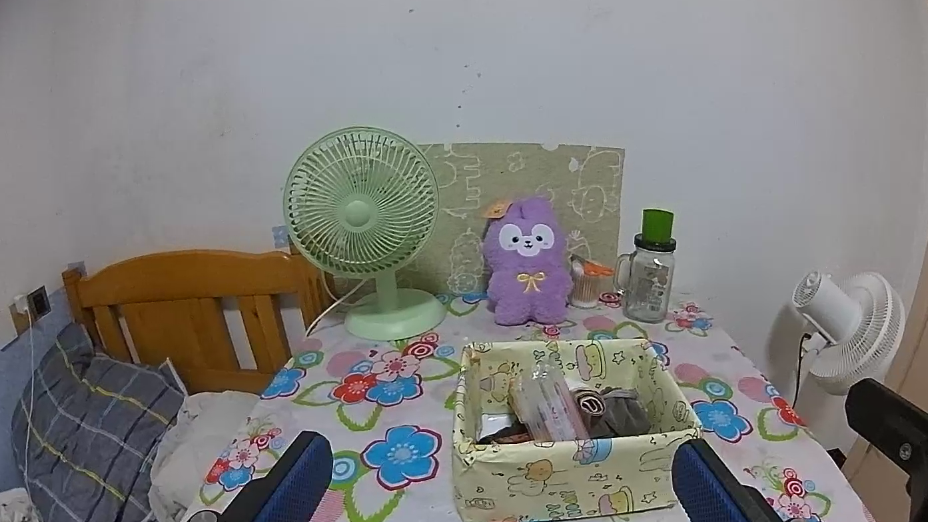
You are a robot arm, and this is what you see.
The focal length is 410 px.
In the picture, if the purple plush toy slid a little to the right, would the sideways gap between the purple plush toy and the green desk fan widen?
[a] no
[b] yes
b
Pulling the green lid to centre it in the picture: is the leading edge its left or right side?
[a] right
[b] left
b
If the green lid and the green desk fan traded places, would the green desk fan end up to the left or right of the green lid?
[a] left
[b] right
b
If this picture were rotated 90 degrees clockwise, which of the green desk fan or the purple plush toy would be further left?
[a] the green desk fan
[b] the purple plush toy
b
